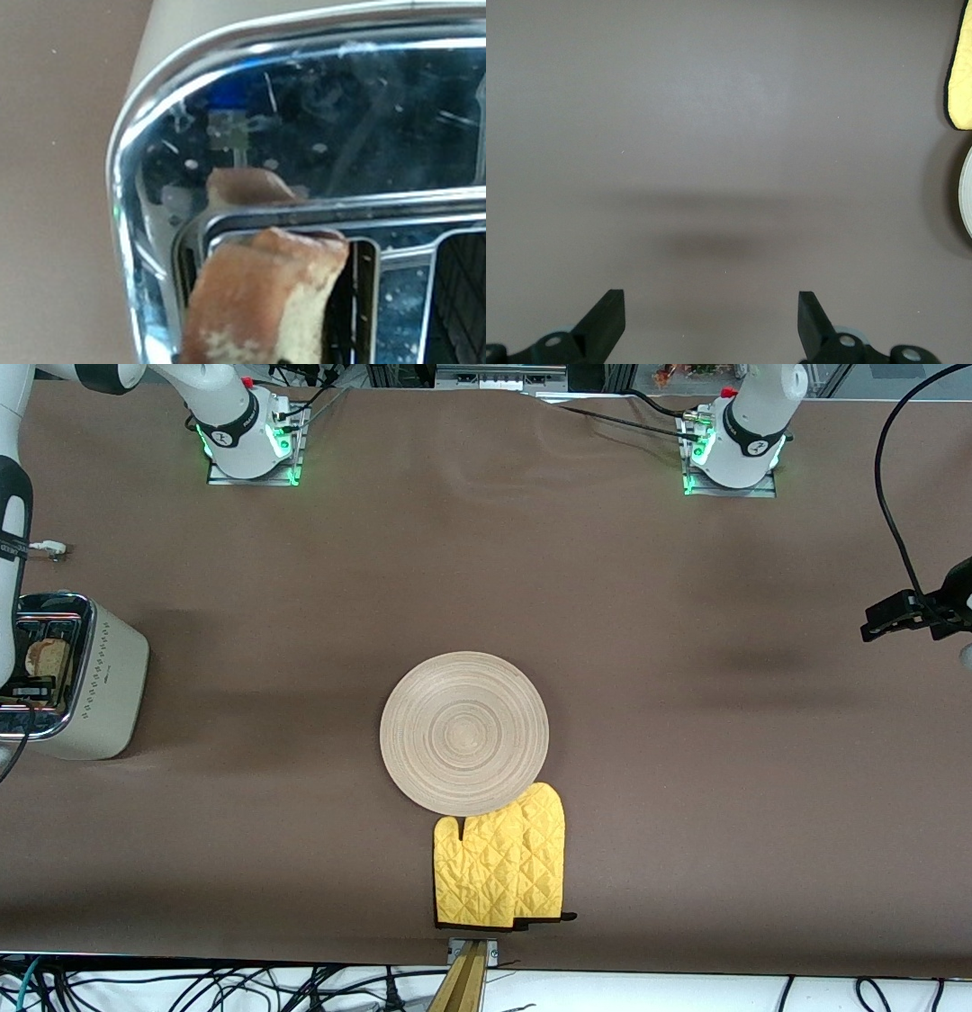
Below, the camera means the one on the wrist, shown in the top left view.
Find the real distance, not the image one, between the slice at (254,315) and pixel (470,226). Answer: About 6.2 cm, straight-line.
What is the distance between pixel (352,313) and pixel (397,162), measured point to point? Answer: It comes to 5.6 cm.
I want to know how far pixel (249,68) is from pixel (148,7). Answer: ~18.7 cm
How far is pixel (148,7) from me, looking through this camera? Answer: Somewhere near 30.8 cm.
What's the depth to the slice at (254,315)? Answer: Roughly 13.5 cm.
